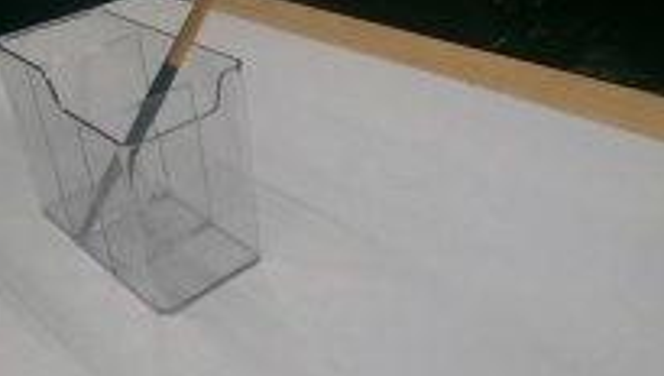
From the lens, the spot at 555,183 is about 39.3 cm away.
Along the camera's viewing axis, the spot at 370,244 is 35.1 cm out.
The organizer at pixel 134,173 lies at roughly 26.9 cm from the camera.
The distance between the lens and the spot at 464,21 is 177.1 cm.
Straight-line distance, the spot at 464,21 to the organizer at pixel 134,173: 160.9 cm.
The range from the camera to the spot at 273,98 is 49.3 cm.
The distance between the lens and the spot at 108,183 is 28.6 cm.
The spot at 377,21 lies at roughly 181.8 cm from the camera.
